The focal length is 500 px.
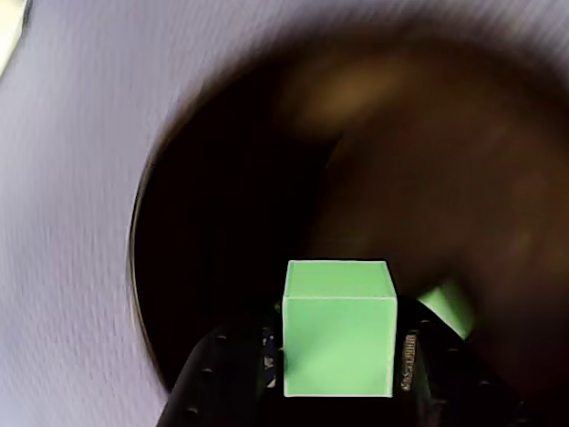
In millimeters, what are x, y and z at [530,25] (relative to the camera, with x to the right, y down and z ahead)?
(109, -85, 186)

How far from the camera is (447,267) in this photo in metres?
0.203

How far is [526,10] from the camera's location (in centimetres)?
18.6

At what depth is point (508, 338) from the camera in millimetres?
190

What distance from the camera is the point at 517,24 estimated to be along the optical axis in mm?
190

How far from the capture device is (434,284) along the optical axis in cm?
20.4

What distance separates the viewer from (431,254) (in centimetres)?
20.6

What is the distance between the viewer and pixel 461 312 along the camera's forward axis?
198 mm

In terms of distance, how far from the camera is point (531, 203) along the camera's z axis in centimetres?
18.9

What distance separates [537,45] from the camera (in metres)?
0.186
